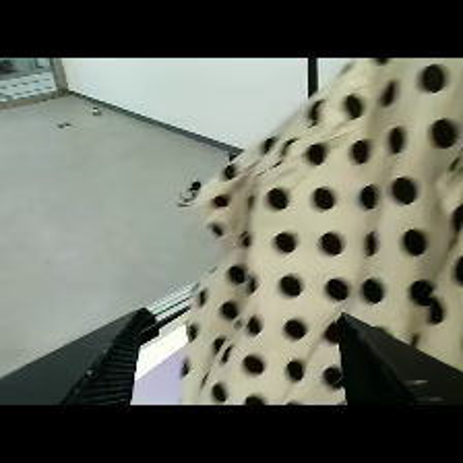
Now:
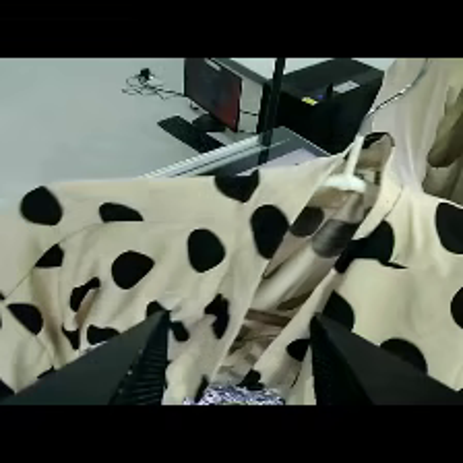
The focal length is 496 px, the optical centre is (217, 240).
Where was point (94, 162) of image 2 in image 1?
[157, 274]
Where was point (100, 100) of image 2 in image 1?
[159, 217]
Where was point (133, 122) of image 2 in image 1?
[191, 233]
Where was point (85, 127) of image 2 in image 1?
[147, 243]
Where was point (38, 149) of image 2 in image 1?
[106, 270]
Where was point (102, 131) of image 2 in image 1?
[163, 245]
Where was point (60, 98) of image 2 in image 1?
[123, 220]
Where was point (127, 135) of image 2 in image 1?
[186, 245]
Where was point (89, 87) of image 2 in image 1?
[149, 207]
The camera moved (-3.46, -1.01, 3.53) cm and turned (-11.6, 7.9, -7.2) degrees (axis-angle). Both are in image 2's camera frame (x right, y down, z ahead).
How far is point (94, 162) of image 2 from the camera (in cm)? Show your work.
Match in image 1: (157, 274)
Lens distortion: small
Corrected for the turn = (157, 274) rotated by (11.6, -7.9, 7.2) degrees = (88, 160)
Shift in x = 88 - 94 = -6 px, too small to triangulate
Depth by eye ≈ 228.0 cm
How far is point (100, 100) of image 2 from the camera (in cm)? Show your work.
Match in image 1: (159, 217)
Lens distortion: small
Corrected for the turn = (159, 217) rotated by (11.6, -7.9, 7.2) degrees = (95, 100)
Shift in x = 95 - 100 = -5 px, too small to triangulate
Depth by eye ≈ 273.9 cm
